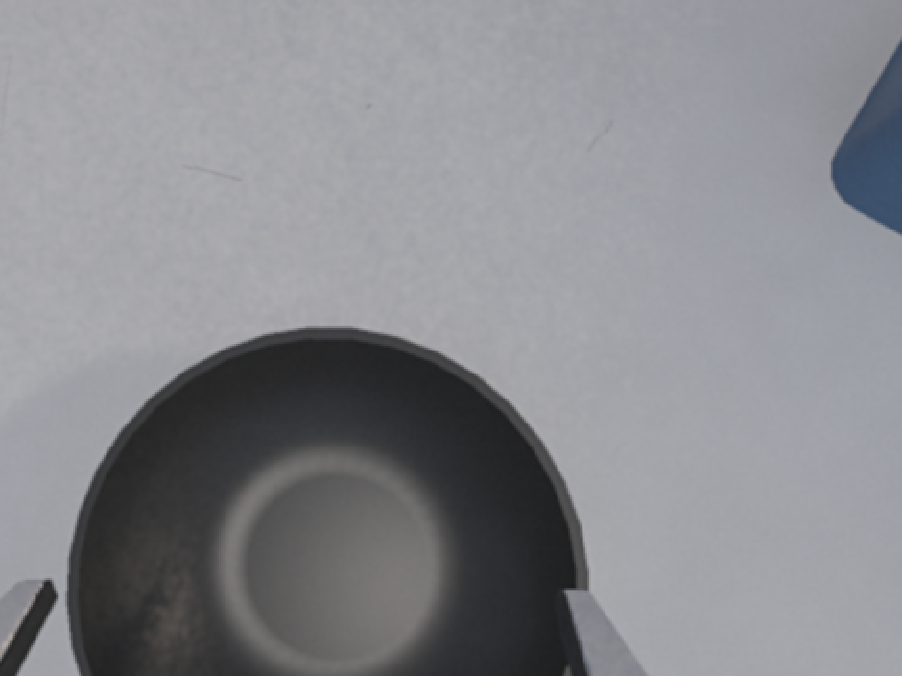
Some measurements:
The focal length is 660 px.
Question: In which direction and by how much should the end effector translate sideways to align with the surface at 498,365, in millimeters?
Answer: right by 50

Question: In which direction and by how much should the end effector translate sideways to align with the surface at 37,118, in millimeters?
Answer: left by 101

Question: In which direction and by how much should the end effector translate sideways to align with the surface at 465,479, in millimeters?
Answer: right by 39

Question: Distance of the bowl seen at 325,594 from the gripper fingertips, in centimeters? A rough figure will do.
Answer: 7

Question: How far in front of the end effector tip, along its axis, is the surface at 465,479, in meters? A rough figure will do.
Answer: 0.06

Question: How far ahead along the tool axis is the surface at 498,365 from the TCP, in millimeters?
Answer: 93

